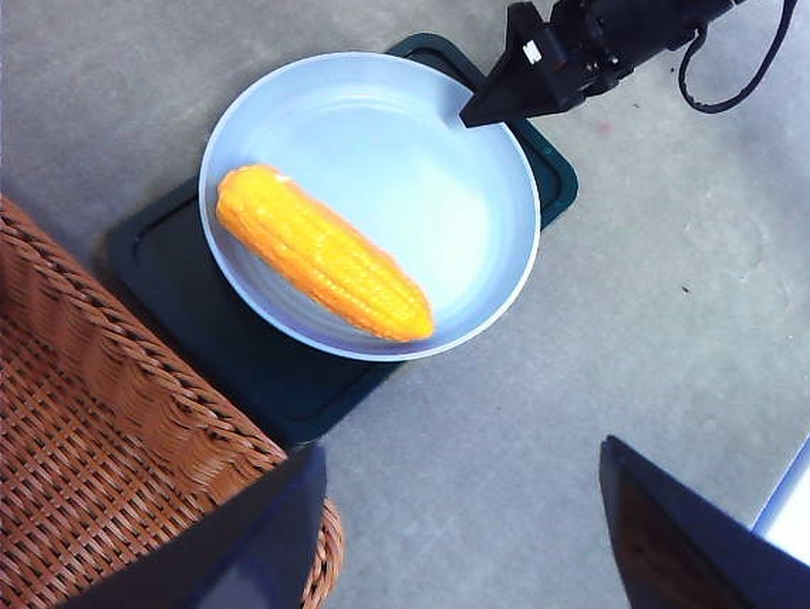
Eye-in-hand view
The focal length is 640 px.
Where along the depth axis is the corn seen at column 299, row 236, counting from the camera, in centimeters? 34.5 centimeters
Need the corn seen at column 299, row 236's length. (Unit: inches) 5.5 inches
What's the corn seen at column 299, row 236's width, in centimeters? 4.6 centimeters
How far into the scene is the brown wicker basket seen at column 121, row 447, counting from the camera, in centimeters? 33.0 centimeters
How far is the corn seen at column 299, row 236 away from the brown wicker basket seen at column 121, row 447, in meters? 0.139 meters
